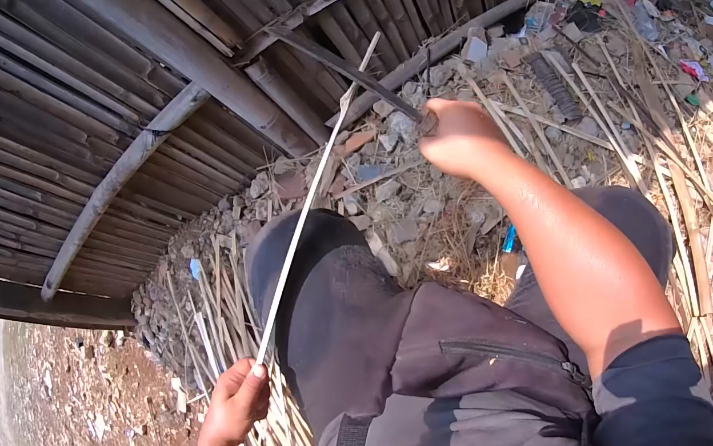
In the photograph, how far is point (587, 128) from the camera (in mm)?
690

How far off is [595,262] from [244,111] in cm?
70.9

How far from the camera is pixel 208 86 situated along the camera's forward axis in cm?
64.0

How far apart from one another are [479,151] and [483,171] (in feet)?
0.072

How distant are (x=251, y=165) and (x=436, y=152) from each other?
0.680 m

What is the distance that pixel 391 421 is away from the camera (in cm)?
31.3

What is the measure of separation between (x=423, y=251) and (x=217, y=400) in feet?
1.750

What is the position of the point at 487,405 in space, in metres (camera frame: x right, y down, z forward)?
(0.127, 0.182, 0.299)

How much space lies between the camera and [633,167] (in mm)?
617

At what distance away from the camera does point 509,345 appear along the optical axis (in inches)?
11.15

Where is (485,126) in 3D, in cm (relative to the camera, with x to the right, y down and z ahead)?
(13.9, -10.9, 36.0)

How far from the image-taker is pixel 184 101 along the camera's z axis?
64.2 cm

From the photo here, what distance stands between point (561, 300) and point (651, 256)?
13.4 centimetres

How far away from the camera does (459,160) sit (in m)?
0.358

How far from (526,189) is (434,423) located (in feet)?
0.790

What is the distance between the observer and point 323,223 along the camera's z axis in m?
0.460

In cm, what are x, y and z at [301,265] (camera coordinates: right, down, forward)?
(-6.7, 5.0, 41.9)

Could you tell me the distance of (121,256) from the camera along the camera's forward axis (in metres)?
1.052
